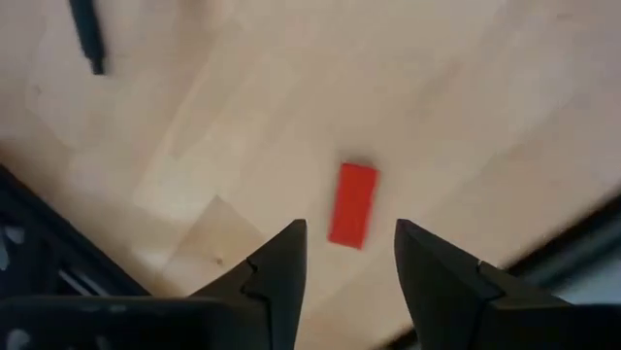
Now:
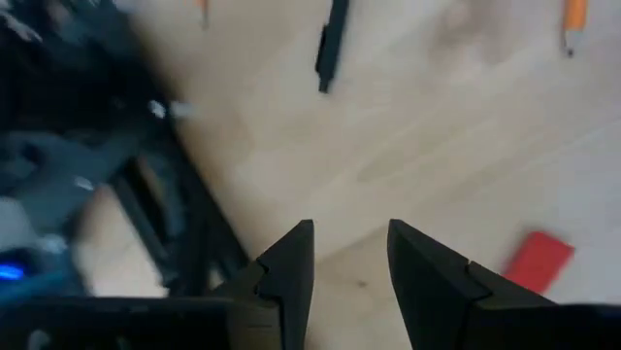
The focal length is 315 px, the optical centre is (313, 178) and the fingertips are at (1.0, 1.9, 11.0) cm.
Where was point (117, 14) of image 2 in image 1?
out of view
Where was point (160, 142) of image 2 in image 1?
out of view
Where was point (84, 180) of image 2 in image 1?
out of view
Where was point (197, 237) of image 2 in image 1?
[35, 252]
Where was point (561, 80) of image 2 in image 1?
out of view
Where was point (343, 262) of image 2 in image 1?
[197, 240]
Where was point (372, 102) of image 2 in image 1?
[152, 71]
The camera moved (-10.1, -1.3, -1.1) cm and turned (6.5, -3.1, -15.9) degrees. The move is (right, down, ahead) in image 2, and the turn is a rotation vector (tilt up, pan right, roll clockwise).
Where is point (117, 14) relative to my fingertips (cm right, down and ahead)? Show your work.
Same point in image 1: out of view, so can't triangulate
Depth by eye ≈ 24.6 cm
Right of the camera ≈ -15.5 cm
Down from the camera ≈ -13.0 cm
From the fingertips = (right, down, depth) − fingertips = (-15.5, -13.0, 24.6) − (1.0, 1.9, 11.0) = (-16.5, -14.9, 13.6) cm
Would the fingertips close on that exact spot? no
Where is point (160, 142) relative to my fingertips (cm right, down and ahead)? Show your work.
Same point in image 1: out of view, so can't triangulate
Depth by eye ≈ 24.0 cm
Right of the camera = (x − centre x) × depth / focal length = (160 − 313) × 24.0 / 315 = -11.7 cm
Down from the camera = (y − centre y) × depth / focal length = (142 − 178) × 24.0 / 315 = -2.7 cm
From the fingertips = (right, down, depth) − fingertips = (-11.7, -2.7, 24.0) − (1.0, 1.9, 11.0) = (-12.7, -4.6, 13.0) cm
Would the fingertips close on that exact spot? no
